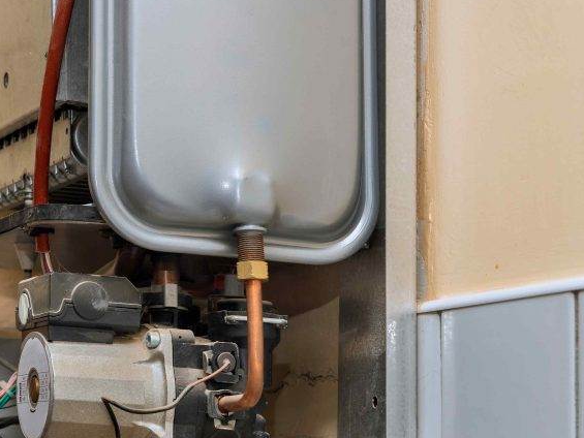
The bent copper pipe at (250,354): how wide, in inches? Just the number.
0.5
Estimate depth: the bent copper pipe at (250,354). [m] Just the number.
1.272
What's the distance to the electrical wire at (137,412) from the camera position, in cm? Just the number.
125.7
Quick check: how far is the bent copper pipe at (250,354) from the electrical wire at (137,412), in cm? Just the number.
9.1
